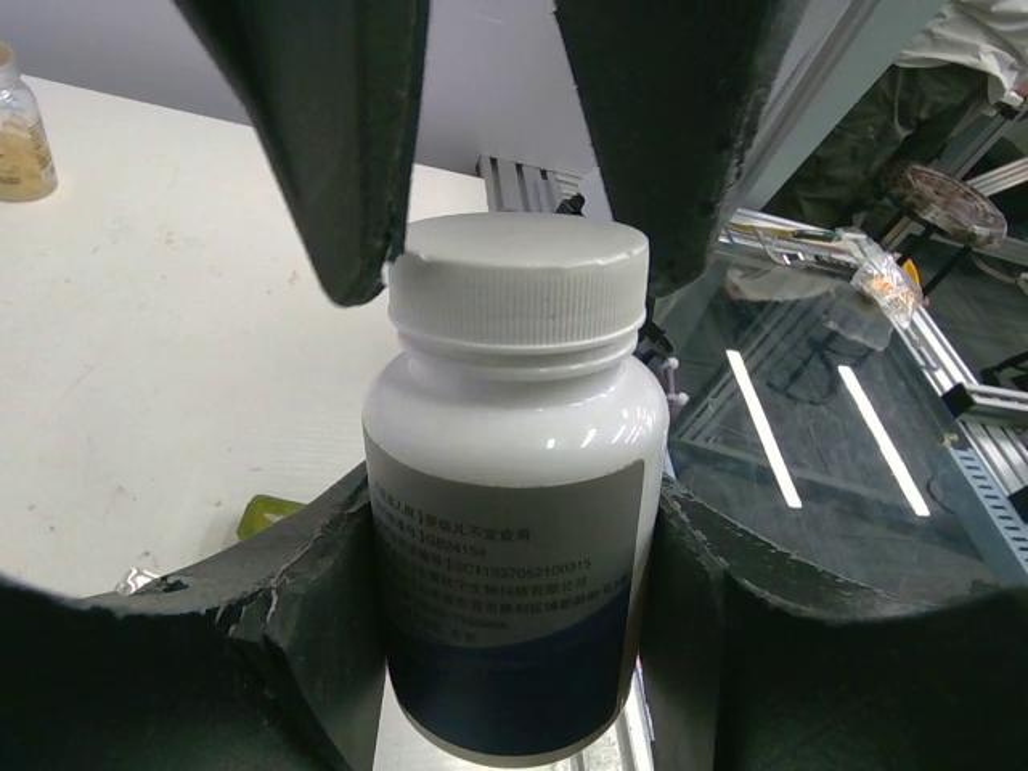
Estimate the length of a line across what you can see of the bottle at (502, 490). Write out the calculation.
True size ~ 4.5 cm
Opposite edges: (370, 490), (659, 490)
Size in the image = 659 - 370 = 289 px
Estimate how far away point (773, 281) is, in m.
0.73
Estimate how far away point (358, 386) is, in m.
0.44
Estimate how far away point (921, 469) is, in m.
0.59
